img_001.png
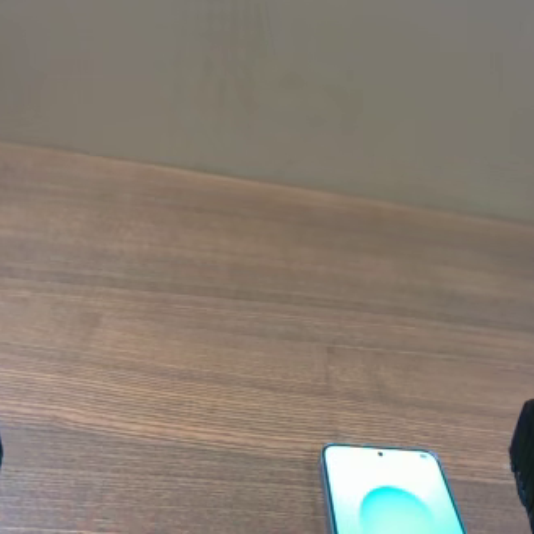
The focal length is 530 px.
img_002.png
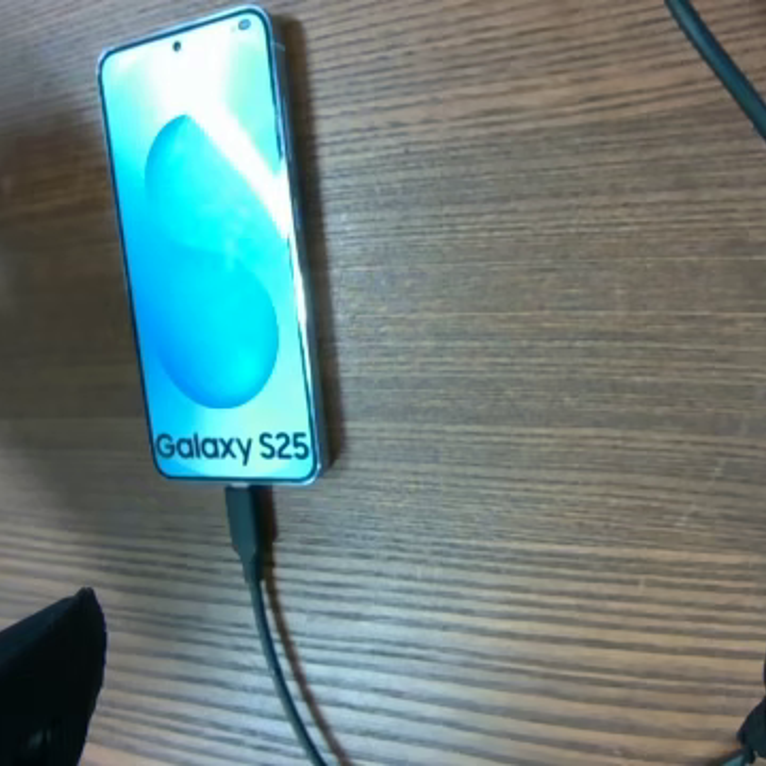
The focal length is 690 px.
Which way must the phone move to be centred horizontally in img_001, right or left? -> left
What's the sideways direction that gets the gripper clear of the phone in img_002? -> right
